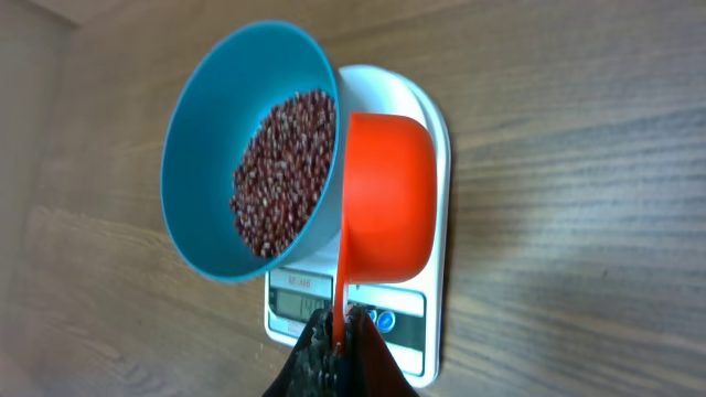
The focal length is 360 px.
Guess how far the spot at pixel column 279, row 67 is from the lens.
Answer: 26.5 cm
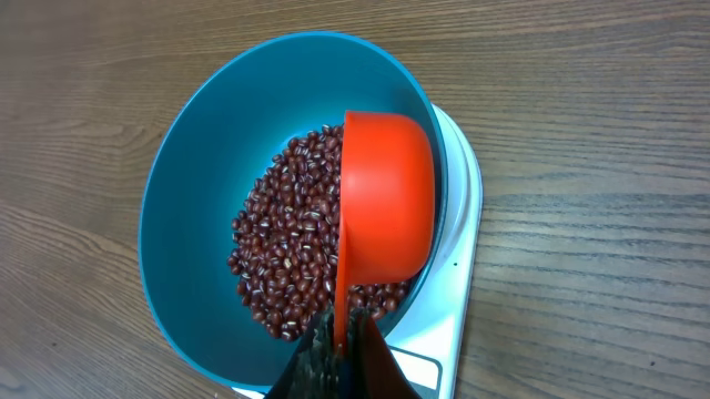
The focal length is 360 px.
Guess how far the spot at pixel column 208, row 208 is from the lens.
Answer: 22.2 cm
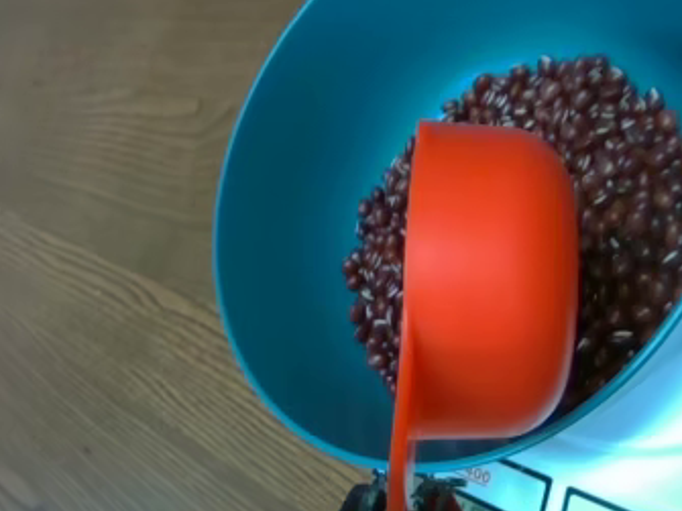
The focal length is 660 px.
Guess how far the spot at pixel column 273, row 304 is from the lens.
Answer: 22.8 cm
